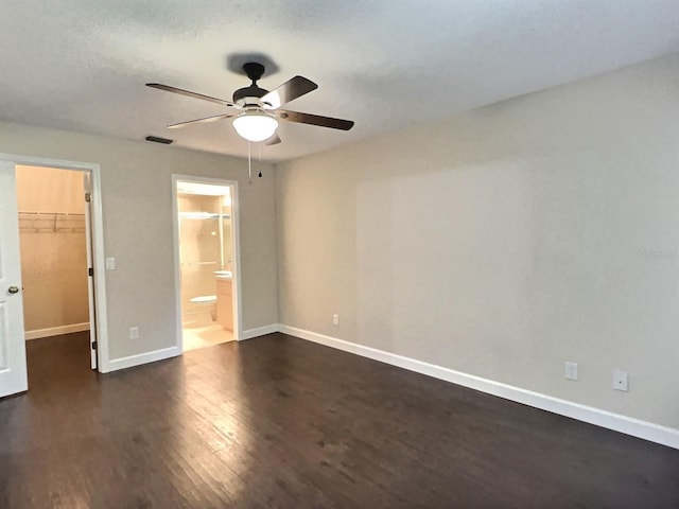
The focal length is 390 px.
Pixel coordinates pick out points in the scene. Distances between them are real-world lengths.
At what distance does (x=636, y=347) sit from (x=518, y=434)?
3.09 feet

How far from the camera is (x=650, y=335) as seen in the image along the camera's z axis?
8.10ft

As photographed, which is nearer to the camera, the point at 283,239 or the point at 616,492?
the point at 616,492

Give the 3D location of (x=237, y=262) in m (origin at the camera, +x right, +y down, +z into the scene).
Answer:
(-1.30, 0.10, 4.97)

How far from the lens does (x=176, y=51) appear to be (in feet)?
7.05

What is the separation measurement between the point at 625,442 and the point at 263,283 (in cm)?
407

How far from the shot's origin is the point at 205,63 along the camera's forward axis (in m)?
2.29

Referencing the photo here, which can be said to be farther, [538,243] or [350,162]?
[350,162]

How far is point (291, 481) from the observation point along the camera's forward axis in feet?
6.98

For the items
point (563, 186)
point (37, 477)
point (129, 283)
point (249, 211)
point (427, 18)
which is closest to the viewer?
point (427, 18)

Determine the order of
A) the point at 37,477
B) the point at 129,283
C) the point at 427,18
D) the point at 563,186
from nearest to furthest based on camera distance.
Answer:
the point at 427,18 < the point at 37,477 < the point at 563,186 < the point at 129,283

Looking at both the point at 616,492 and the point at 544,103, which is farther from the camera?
the point at 544,103

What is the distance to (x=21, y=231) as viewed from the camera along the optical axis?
17.3 ft

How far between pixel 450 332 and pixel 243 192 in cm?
307

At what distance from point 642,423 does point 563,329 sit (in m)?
0.71

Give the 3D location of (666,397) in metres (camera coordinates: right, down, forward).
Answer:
(2.02, 0.88, 2.41)

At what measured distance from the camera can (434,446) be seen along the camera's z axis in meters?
2.47

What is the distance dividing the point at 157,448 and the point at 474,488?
1918 mm

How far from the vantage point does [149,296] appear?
166 inches

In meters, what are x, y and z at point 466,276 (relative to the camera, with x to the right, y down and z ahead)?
(1.10, 0.19, 3.39)

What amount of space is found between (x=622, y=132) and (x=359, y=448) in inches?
104

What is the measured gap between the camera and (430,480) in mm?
2129

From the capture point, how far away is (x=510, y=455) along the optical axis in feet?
7.74
